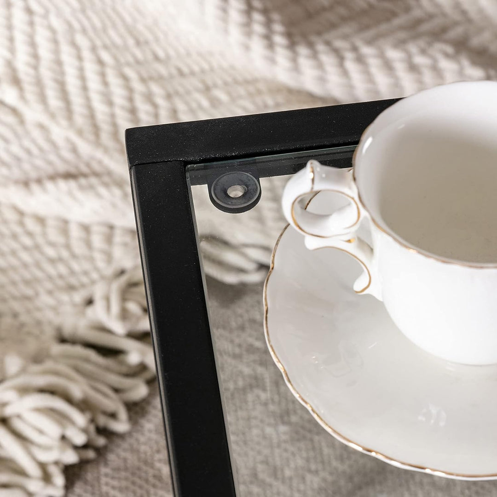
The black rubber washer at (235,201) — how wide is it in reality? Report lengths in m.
My estimate is 0.020 m.
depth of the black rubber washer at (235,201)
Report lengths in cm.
38.8 cm.
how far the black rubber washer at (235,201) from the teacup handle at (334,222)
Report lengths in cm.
Somewhere around 9.4 cm.
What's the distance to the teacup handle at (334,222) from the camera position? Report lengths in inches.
That's 11.8 in.
